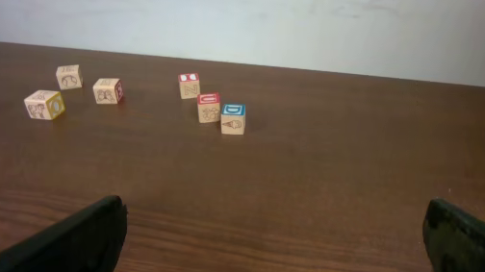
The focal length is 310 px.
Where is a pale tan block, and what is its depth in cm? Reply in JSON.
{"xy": [43, 103], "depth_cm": 41.7}
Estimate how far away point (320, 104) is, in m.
0.517
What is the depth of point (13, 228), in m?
0.280
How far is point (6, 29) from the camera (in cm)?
66.1
